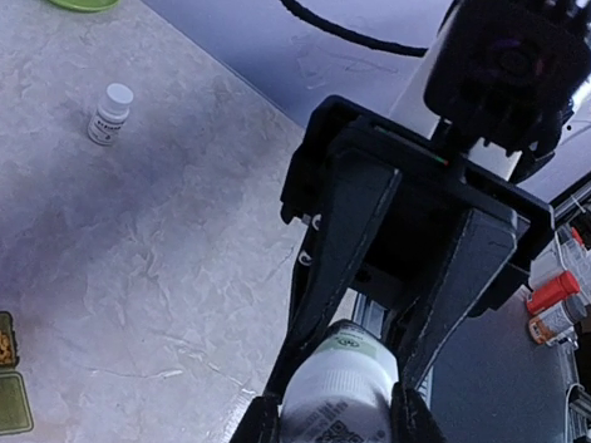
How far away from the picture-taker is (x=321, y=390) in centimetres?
8.6

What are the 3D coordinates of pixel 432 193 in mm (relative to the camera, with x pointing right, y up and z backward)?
(44, 9, -138)

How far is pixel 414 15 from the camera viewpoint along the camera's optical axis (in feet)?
2.00

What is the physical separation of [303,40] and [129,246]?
1.539 feet

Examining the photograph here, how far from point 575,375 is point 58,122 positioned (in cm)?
99.6

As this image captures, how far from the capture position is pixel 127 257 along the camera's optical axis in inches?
14.67

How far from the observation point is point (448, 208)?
13.8cm

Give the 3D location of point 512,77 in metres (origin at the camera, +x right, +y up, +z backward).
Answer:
(0.052, 0.034, -0.093)

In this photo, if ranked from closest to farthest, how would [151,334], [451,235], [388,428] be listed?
[388,428] < [451,235] < [151,334]

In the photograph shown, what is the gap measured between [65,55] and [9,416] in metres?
0.41

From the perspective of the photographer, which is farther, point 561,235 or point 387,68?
point 561,235

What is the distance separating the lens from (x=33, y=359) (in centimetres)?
27.1

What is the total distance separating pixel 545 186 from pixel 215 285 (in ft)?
2.02

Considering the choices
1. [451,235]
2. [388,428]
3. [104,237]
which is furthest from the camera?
[104,237]

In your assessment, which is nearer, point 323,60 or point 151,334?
point 151,334

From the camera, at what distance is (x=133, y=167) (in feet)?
1.43

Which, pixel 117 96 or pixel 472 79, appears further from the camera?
pixel 117 96

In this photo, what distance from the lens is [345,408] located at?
84mm

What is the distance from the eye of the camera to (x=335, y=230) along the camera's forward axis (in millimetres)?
127

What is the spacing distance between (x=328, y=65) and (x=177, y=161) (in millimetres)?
343

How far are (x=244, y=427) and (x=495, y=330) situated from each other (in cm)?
69.1

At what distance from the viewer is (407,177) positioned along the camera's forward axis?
138 millimetres

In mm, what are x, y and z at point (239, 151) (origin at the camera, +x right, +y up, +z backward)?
(-72, 89, -556)
